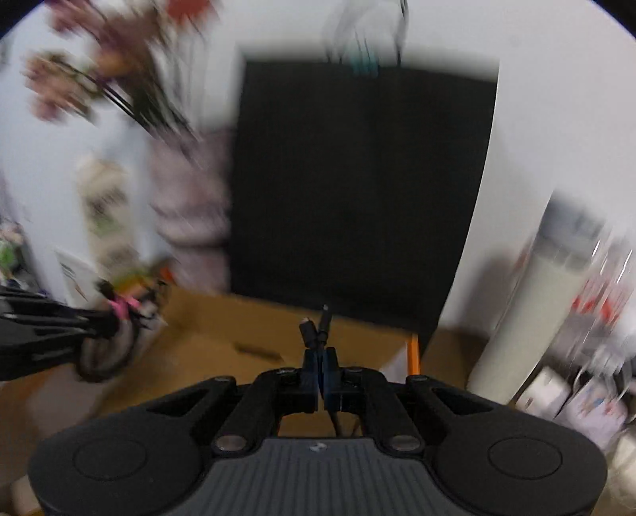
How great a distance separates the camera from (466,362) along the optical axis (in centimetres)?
33.8

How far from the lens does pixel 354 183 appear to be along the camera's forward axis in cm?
25.5

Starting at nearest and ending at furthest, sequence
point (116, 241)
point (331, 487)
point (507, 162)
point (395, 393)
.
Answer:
point (331, 487)
point (395, 393)
point (507, 162)
point (116, 241)

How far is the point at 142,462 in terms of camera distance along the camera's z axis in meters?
0.04

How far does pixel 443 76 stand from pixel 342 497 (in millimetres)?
263

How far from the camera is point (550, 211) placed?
7.46 inches

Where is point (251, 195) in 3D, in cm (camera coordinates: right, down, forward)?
(-7.1, -9.4, 29.1)

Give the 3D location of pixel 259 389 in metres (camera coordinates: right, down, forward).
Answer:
(-0.017, 0.030, 0.081)

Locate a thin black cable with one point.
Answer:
(315, 333)

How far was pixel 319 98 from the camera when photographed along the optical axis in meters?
0.23

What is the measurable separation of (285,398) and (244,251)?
26.2 cm

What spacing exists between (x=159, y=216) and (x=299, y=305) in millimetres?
213

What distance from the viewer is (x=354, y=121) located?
0.23 meters

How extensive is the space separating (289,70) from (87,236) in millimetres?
303

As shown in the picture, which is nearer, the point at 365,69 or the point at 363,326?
the point at 365,69

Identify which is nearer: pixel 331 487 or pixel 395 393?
pixel 331 487

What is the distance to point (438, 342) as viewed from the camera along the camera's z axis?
368mm

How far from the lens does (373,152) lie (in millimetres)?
235
